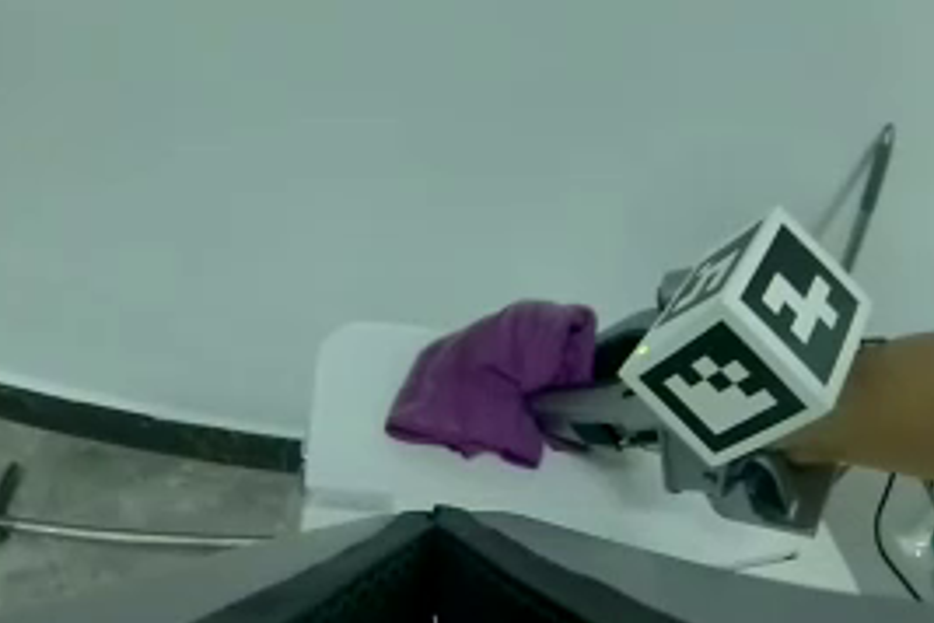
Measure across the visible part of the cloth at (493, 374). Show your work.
Actual size ≈ 9.5 cm
Edge pixels: (476, 452), (508, 309)
Size in the image = √((508 - 476)² + (452 - 309)²) = 147 px
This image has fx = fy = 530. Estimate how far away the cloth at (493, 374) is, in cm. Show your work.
Depth = focal length × actual size / size in the image = 530 × 9.5 / 147 = 34.3 cm
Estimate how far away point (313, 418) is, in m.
0.323
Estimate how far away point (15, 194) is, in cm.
54.8
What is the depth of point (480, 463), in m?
0.332
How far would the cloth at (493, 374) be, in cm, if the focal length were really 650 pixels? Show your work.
Depth = focal length × actual size / size in the image = 650 × 9.5 / 147 = 42.0 cm
